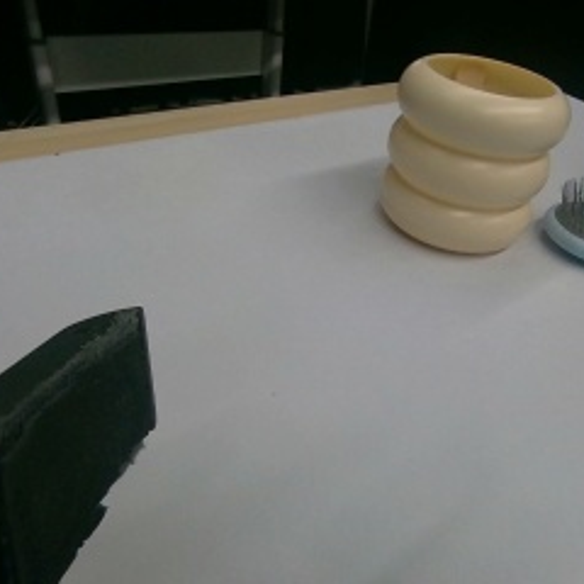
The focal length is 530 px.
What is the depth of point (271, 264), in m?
0.299
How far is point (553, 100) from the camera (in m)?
0.291
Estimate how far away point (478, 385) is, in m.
0.252
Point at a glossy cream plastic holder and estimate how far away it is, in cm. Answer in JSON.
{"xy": [478, 127], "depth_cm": 28.1}
